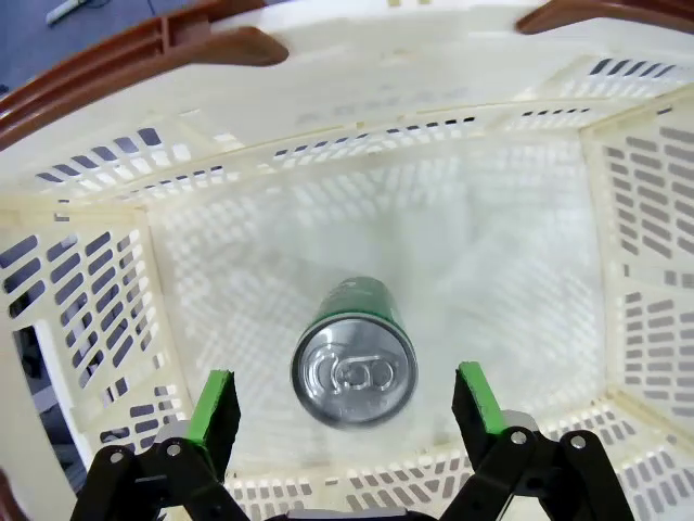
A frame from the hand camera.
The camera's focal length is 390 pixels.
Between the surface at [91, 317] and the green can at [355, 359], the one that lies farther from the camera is the surface at [91, 317].
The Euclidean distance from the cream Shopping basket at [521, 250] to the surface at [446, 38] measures 0.214 m.
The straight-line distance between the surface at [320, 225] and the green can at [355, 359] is 0.143 m.
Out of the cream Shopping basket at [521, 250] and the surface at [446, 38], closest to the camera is the surface at [446, 38].
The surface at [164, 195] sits 0.261 m from the camera.
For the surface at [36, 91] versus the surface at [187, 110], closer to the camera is the surface at [36, 91].
